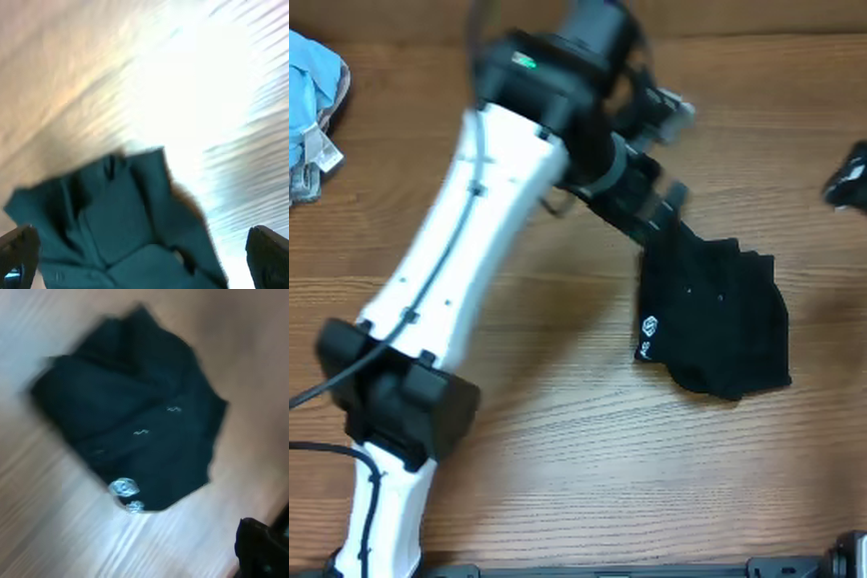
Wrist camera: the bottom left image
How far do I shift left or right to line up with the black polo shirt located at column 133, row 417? Maybe 1.9 centimeters right.
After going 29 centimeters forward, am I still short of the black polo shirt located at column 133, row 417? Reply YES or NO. NO
